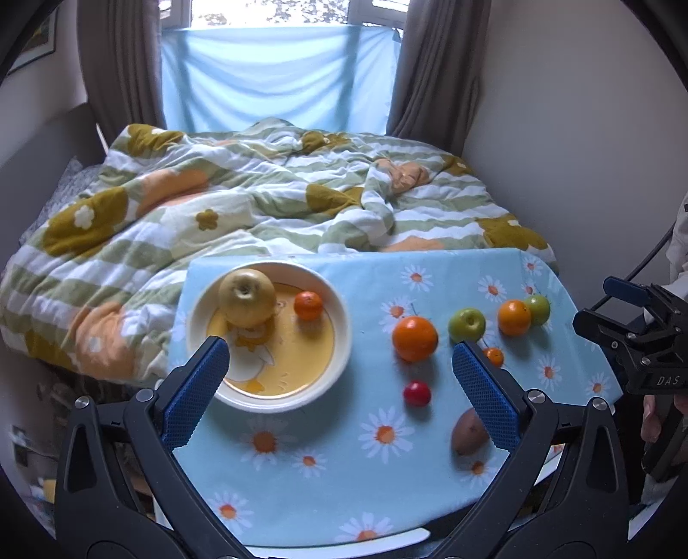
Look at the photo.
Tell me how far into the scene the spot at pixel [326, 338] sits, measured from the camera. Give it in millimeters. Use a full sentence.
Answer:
In camera coordinates, the spot at pixel [326, 338] has a depth of 315 millimetres.
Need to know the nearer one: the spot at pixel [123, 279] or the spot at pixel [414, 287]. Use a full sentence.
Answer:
When the spot at pixel [123, 279] and the spot at pixel [414, 287] are compared by distance to the camera, the closer is the spot at pixel [414, 287].
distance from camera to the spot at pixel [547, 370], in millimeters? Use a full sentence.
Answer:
The range from the camera to the spot at pixel [547, 370] is 305 millimetres.
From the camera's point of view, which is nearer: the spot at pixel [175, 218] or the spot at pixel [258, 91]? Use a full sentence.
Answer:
Of the spot at pixel [175, 218] and the spot at pixel [258, 91], nearest the camera position is the spot at pixel [175, 218].
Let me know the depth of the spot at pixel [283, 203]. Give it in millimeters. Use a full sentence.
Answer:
In this image, the depth of the spot at pixel [283, 203] is roughly 742 millimetres.
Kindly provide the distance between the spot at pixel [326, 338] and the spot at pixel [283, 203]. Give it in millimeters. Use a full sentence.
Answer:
The real-world distance between the spot at pixel [326, 338] and the spot at pixel [283, 203] is approximately 525 millimetres.
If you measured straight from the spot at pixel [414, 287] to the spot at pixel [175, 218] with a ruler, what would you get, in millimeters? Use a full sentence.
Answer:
From the spot at pixel [414, 287] to the spot at pixel [175, 218] it is 638 millimetres.
